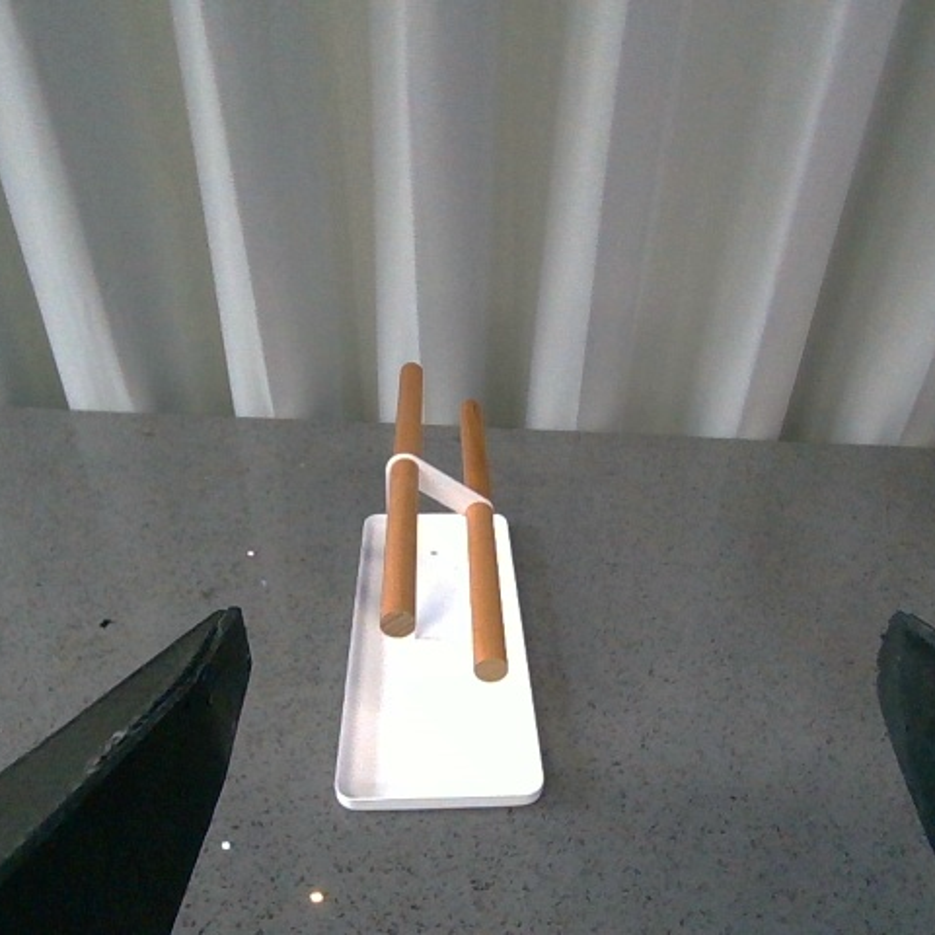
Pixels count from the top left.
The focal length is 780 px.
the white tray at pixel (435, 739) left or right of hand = left
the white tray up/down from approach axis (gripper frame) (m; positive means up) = -0.26
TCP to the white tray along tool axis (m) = 0.21
